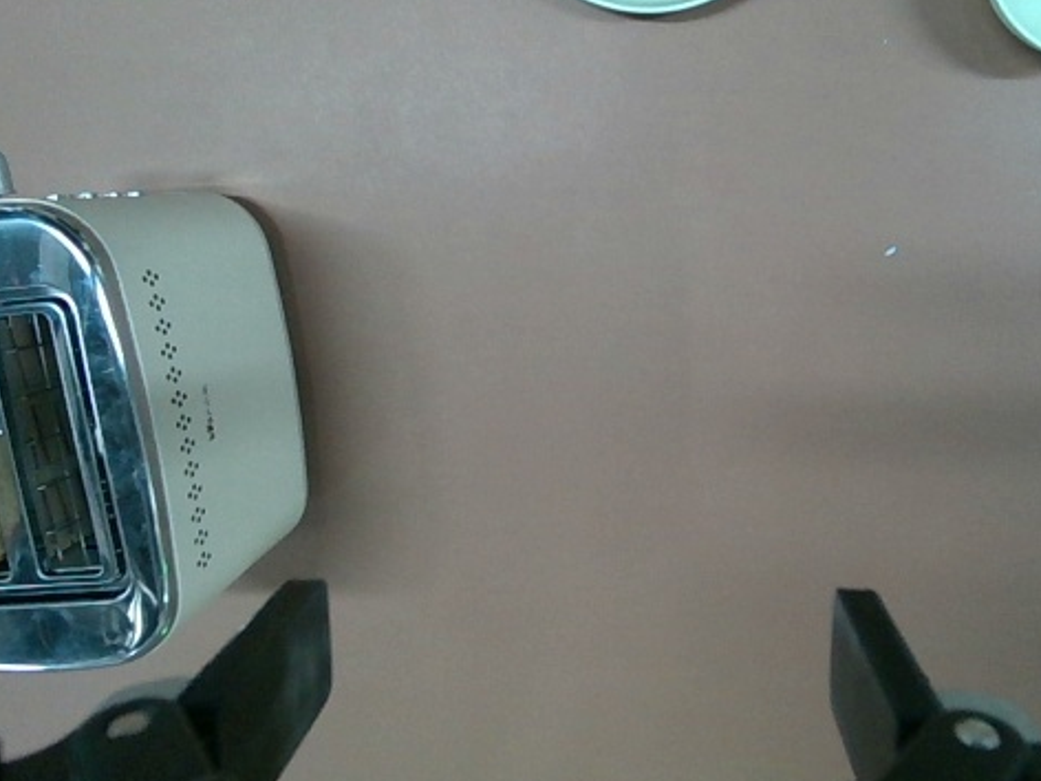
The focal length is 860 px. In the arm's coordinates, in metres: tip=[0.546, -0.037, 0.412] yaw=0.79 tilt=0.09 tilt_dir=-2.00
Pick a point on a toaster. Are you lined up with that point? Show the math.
Toaster: pixel (111, 323)
Where the gripper would land: (672, 330)
Gap right in the image ≈ -0.271 m
Gap up in the image ≈ 0.032 m
Image right, in the arm's axes = (cos(yaw), sin(yaw)) = (cos(0.79), sin(0.79)) = (0.704, 0.710)
Image up, in the arm's axes = (-sin(yaw), cos(yaw)) = (-0.710, 0.704)
Move = gap right × image right + gap up × image up = -0.271 × (0.704, 0.710) + 0.032 × (-0.710, 0.704) = (-0.214, -0.170) m
New position = tip + move = (0.546, -0.037) + (-0.214, -0.170) = (0.332, -0.207) m
Length of the move = √((-0.214)² + (-0.170)²) = 0.273 m
Lined up (within 0.02 m)? 0.273 ≥ 0.02, so no
